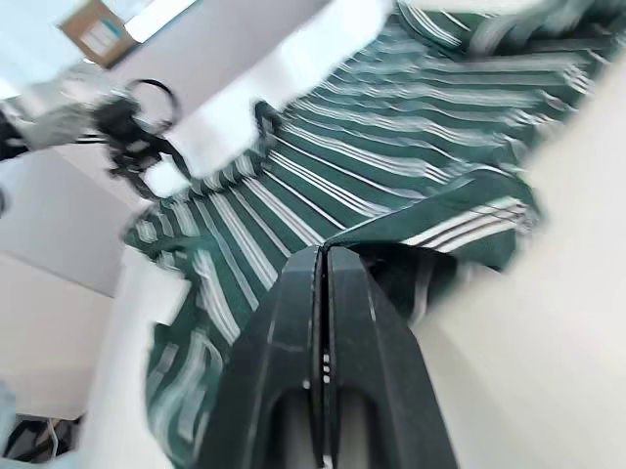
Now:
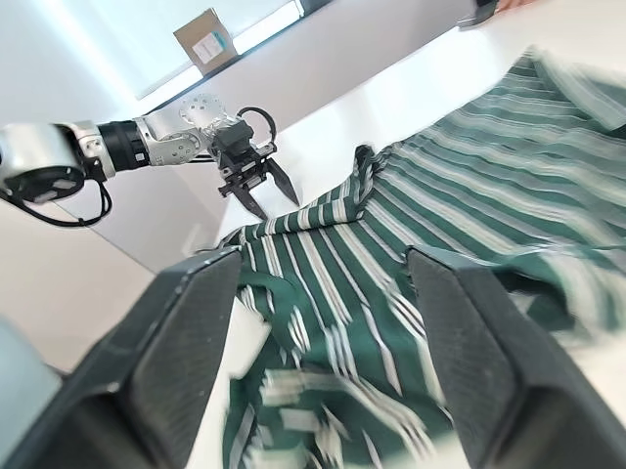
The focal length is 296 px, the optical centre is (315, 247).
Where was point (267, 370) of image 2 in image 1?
[189, 315]
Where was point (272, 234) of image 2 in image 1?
[186, 202]
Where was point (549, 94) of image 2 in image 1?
[417, 30]
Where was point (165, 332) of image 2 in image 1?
on the gripper
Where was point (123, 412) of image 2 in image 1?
on the gripper
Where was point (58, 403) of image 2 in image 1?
on the gripper
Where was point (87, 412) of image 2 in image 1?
on the gripper
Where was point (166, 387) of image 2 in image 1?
on the gripper
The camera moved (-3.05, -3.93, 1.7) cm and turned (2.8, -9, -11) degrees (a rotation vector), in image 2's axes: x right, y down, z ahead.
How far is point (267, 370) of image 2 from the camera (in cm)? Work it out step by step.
Match in image 1: (189, 315)
Lens distortion: small
Corrected for the turn = (189, 315) rotated by (-2.8, 9, 11) degrees = (228, 306)
Shift in y = 306 − 370 = -64 px
Pixels from centre = 306 − 247 = 59 px
Depth = (focal length × move down − pixels from centre × move ahead) ÷ shift = (296 × (-3.93) − 59 × 1.7) ÷ (-64) = (-1163.28 − 100.3) ÷ (-64) = -1263.58 ÷ (-64) = 19.7 cm
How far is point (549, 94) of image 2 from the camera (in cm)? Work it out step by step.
Match in image 1: (417, 30)
Lens distortion: small
Corrected for the turn = (417, 30) rotated by (-2.8, 9, 11) degrees = (509, 64)
Shift in x = 509 − 549 = -40 px
Pixels from centre = 509 − 315 = 194 px
Depth = (focal length × move right − pixels from centre × move ahead) ÷ shift = (296 × (-3.05) − 194 × 1.7) ÷ (-40) = (-902.8 − 329.8) ÷ (-40) = -1232.6 ÷ (-40) = 30.8 cm
